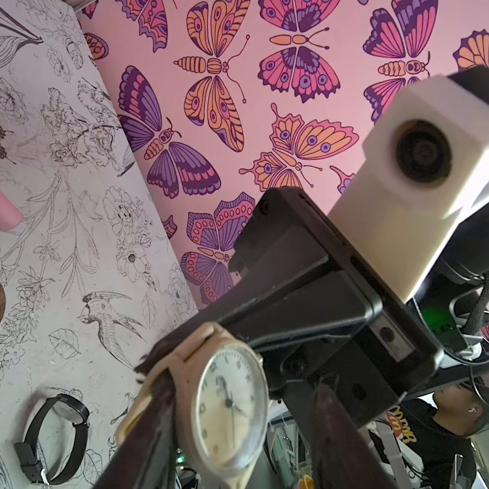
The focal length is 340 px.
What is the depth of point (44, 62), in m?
0.574
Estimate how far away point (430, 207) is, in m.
0.109
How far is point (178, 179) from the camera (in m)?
0.798
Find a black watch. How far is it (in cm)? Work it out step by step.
Pixel: (68, 406)
Endpoints: (30, 423), (82, 460)
Size in pixels = sqrt((82 - 30)^2 + (460 - 423)^2) = 64 px
True size: about 6.6 cm
Depth = focal length * true size / size in pixels = 340 * 6.6 / 64 = 35.1 cm
